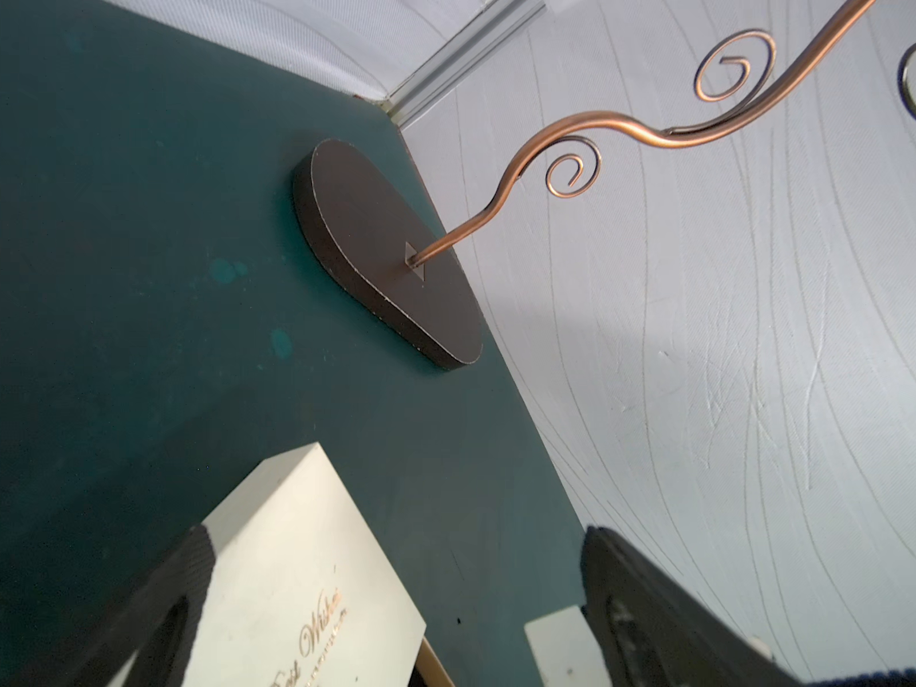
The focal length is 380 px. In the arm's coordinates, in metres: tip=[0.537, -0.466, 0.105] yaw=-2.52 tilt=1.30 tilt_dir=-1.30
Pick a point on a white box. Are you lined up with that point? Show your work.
White box: pixel (310, 616)
Where the gripper would land if lowered straight down: (289, 572)
Gap right in the picture ≈ 0.011 m
Gap up in the picture ≈ -0.010 m
Picture right, in the arm's axes = (cos(yaw), sin(yaw)) = (cos(-2.52), sin(-2.52)) = (-0.813, -0.582)
Picture up, in the arm's axes = (-sin(yaw), cos(yaw)) = (0.582, -0.813)
Move = gap right × picture right + gap up × picture up = 0.011 × (-0.813, -0.582) + (-0.010) × (0.582, -0.813) = (-0.015, 0.002) m
New position = tip + move = (0.537, -0.466) + (-0.015, 0.002) = (0.522, -0.464) m
Length of the move = √((-0.015)² + 0.002²) = 0.015 m
Lined up (within 0.02 m)? 0.015 < 0.02, so yes
